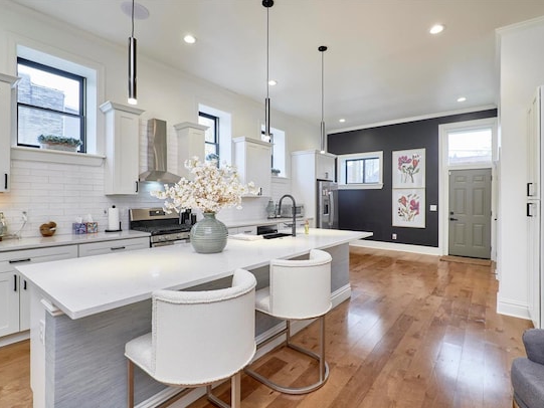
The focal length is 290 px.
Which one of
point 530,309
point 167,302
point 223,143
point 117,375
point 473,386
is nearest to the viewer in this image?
point 167,302

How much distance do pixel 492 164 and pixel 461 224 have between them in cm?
133

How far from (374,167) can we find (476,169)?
6.83 feet

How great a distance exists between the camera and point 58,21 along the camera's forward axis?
10.2 ft

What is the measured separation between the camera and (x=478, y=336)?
2643 millimetres

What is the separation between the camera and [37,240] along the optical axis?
2725mm

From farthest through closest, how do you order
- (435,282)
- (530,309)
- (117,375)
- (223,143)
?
(223,143)
(435,282)
(530,309)
(117,375)

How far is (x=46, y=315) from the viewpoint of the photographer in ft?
4.35

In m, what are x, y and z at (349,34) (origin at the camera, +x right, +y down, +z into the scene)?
(0.89, -1.94, 3.27)

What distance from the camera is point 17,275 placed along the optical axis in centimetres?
247

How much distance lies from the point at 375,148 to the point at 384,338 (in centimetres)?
531

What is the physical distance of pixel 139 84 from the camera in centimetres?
384

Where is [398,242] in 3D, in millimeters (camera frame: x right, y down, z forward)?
(2992, 911, 6715)

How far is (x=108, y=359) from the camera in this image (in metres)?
1.46

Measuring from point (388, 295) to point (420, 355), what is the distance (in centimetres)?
143

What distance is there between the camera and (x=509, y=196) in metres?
3.11

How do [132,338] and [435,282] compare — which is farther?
[435,282]

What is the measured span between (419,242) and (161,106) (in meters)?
5.88

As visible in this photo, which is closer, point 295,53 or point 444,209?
point 295,53

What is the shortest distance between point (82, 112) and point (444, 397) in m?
4.51

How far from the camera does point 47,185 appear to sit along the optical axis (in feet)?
10.2

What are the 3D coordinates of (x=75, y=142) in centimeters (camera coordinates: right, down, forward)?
(-222, -70, 329)
